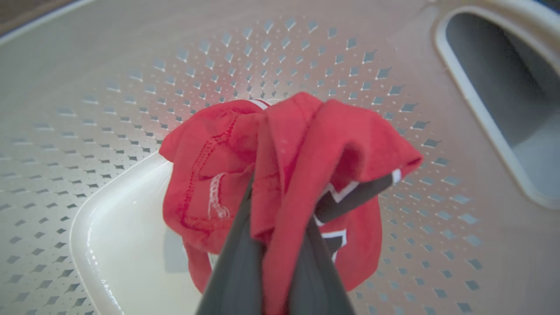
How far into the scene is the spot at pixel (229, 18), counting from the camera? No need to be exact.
approximately 105 mm
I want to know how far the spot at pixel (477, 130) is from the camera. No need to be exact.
approximately 102 mm
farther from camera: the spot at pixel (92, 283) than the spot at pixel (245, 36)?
yes
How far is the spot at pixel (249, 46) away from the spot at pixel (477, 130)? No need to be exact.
approximately 129 mm
